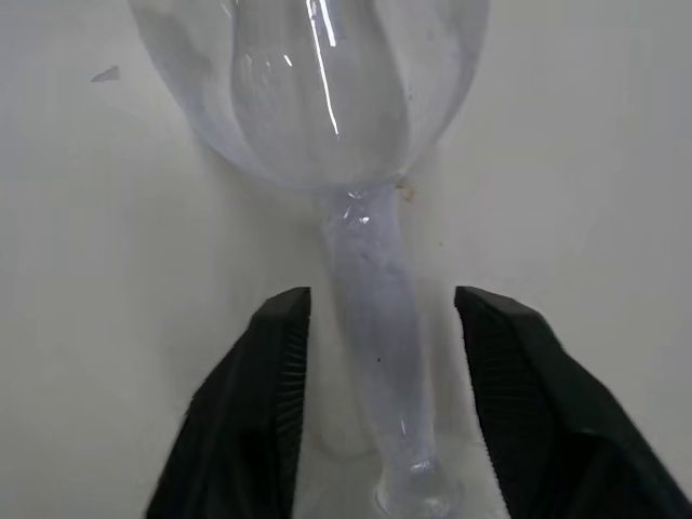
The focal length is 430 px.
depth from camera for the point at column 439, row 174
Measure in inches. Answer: I'd estimate 4.7 in.
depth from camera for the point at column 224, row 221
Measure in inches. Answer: I'd estimate 4.6 in.
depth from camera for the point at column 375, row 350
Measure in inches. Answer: I'd estimate 4.0 in.
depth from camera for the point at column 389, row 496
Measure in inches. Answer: I'd estimate 4.0 in.
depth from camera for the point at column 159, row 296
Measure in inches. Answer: I'd estimate 4.5 in.
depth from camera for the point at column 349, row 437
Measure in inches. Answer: I'd estimate 4.0 in.
